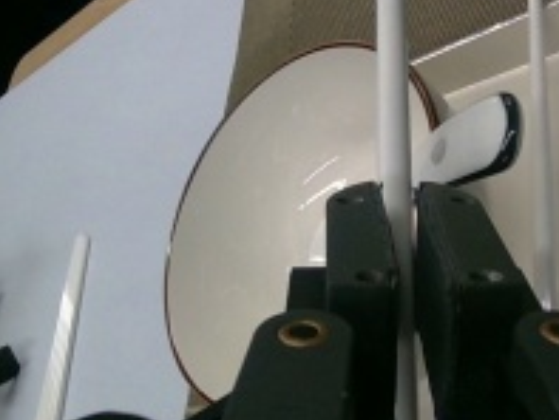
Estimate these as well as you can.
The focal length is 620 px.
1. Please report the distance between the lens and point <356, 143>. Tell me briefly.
Its depth is about 0.220 metres.
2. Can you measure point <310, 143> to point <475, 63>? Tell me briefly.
Approximately 0.068 metres.
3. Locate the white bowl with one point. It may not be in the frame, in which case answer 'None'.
<302, 211>
